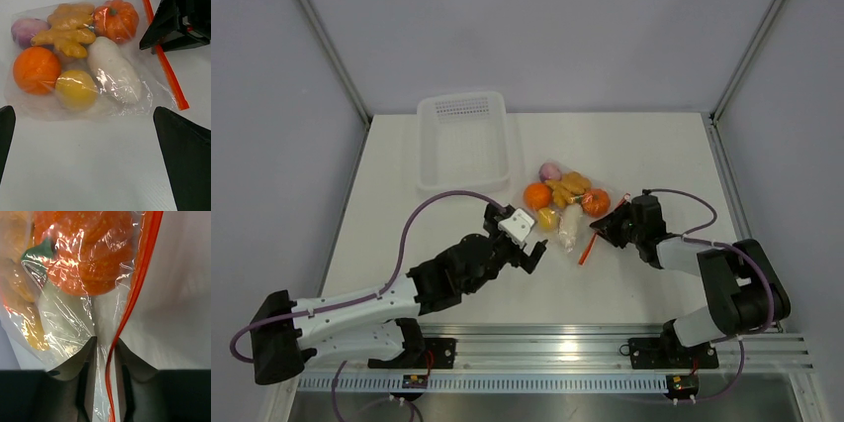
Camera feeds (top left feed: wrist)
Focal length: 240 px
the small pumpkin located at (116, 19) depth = 400 mm.
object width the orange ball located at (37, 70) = 70 mm.
